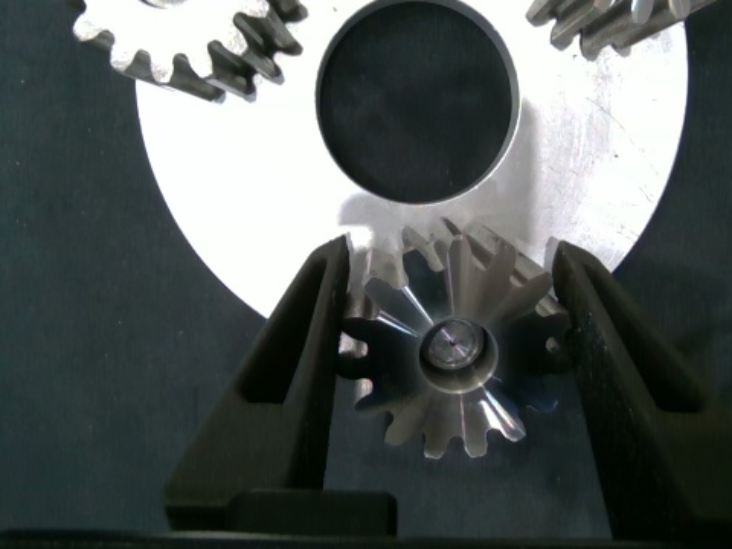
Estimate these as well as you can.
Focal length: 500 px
Taking depth into account, the larger gear at (446, 359) and the round silver plate at (590, 168) are 6.5cm apart.
Taking depth into account, the spot at (622, 124) and the spot at (35, 446) are 19.1cm apart.
Taking depth into account, the spot at (505, 328) and the spot at (648, 453) are 3.7cm apart.
Taking depth into account, the spot at (206, 478) and the spot at (694, 366) are 14.4cm apart.
From the lens, the round silver plate at (590, 168) is about 12.6cm away.
Between the spot at (622, 124) and the spot at (505, 328), the one that comes first in depth is the spot at (505, 328).
Relative to the camera, the larger gear at (446, 359) sits at a depth of 10.8cm.
